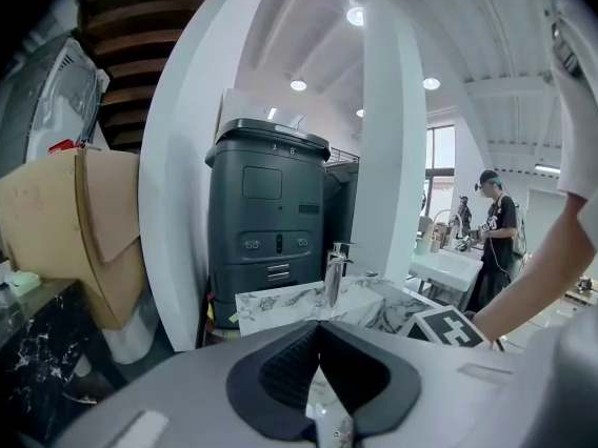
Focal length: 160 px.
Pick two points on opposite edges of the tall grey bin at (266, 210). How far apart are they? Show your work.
Physical size: about 52.0 cm
Opposite edges: (208, 224), (323, 224)
Size in pixels = 323 - 208 = 115 px
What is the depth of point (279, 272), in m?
0.71
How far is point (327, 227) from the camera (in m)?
1.12
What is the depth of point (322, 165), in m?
0.74
